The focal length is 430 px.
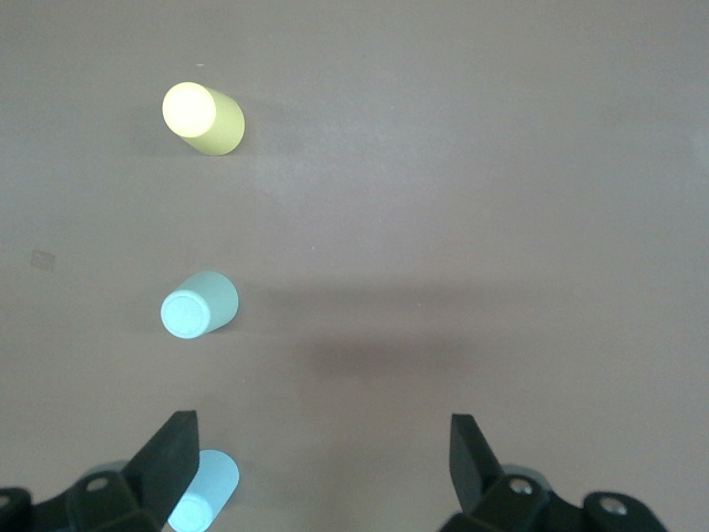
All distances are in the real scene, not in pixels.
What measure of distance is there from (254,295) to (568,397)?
44.2 cm

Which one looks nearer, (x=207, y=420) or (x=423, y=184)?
(x=423, y=184)

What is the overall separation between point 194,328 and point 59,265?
23.1cm

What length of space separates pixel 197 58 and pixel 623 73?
1.703 ft

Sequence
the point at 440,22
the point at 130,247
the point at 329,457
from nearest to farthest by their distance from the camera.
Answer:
the point at 440,22 < the point at 130,247 < the point at 329,457

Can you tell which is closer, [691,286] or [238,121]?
[238,121]

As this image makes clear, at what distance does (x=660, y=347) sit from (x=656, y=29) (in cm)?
39.8

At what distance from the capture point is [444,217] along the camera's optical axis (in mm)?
543

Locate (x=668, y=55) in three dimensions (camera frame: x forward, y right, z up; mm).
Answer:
(514, 376, 256)

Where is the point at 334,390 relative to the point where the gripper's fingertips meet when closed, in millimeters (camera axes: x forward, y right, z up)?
(412, -21, -106)

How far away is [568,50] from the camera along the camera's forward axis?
0.51 metres

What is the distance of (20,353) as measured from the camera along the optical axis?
22.55 inches

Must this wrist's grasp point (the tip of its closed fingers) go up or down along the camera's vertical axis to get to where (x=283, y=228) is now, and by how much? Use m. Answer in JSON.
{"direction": "up", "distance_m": 0.109}

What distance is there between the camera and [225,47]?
20.38 inches

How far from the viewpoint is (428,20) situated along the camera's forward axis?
51.1 centimetres

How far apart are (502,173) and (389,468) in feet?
1.39

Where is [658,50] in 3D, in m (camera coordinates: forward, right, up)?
(0.513, 0.364, 0.262)

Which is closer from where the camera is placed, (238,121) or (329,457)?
(238,121)

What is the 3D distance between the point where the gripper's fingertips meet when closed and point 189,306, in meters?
0.36

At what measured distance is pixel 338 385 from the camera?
1.887 ft

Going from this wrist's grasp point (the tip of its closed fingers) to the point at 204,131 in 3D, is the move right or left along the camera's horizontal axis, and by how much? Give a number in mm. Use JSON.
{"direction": "left", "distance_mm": 152}

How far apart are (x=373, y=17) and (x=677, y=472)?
0.72m

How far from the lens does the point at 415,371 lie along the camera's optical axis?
571 mm

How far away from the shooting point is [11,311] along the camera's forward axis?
1.854ft

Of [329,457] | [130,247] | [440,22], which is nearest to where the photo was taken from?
[440,22]

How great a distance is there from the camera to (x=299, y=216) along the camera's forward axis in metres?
0.55

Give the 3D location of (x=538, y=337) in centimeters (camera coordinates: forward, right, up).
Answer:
(56.3, 23.9, -9.2)
